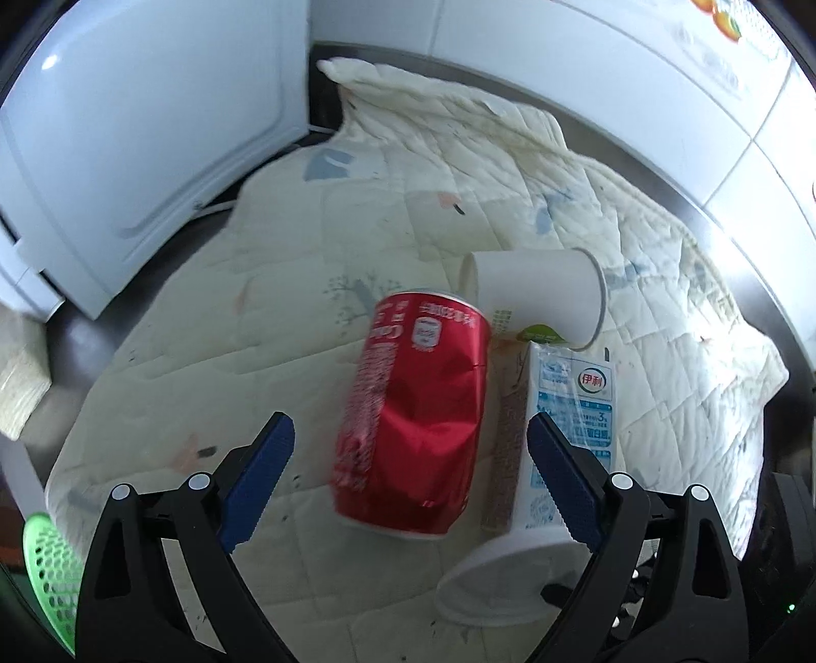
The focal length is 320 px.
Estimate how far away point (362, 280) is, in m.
0.217
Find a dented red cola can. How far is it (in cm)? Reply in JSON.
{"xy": [409, 431], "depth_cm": 11.8}
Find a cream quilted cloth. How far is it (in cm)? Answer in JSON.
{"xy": [432, 171], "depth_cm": 28.1}
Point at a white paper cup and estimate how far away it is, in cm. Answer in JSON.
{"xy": [534, 296], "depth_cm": 17.2}
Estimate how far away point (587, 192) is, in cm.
23.2
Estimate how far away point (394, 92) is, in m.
0.202
